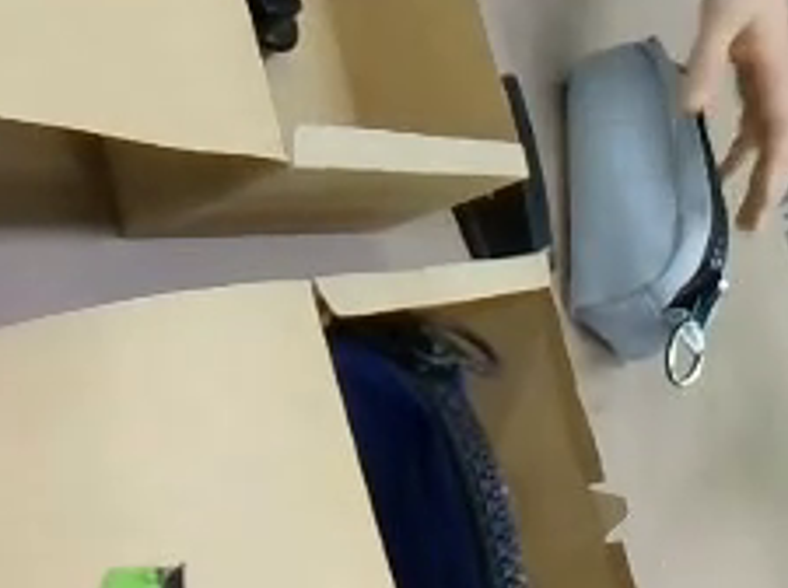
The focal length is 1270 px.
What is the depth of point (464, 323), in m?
0.602
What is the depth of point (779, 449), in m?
1.030
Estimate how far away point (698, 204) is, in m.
0.783
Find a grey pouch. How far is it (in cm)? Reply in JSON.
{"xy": [646, 281], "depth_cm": 75.3}
